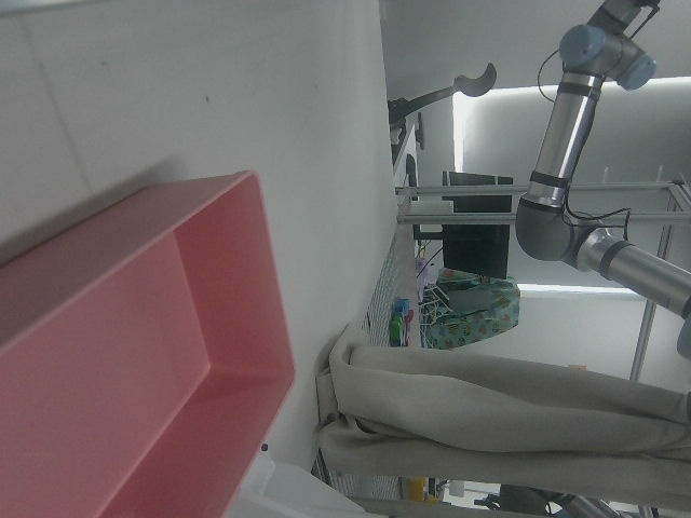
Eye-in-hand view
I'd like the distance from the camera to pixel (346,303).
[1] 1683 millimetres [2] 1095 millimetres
2
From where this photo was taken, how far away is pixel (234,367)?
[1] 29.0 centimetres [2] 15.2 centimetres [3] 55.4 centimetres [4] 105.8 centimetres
3
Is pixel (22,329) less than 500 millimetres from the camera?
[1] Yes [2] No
1
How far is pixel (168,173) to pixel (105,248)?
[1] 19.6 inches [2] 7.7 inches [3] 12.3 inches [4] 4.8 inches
2
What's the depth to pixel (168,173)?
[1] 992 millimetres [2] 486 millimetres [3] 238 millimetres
2
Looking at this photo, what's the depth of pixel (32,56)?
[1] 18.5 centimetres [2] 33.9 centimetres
2
